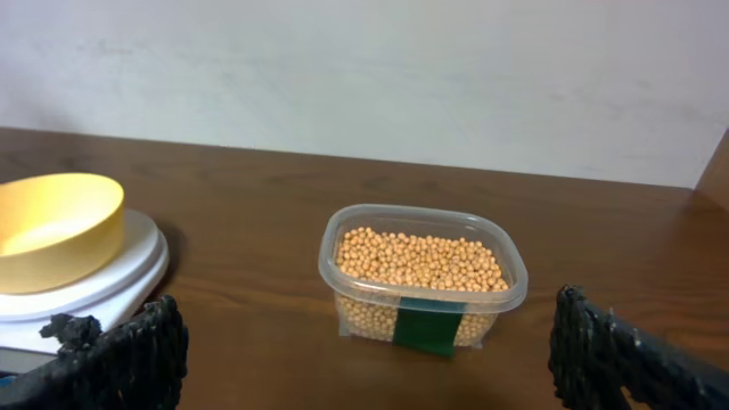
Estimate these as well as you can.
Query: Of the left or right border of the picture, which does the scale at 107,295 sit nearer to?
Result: Left.
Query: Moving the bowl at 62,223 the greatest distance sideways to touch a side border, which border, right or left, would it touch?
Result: Right.
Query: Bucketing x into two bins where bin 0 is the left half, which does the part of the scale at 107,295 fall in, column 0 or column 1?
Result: Column 0.
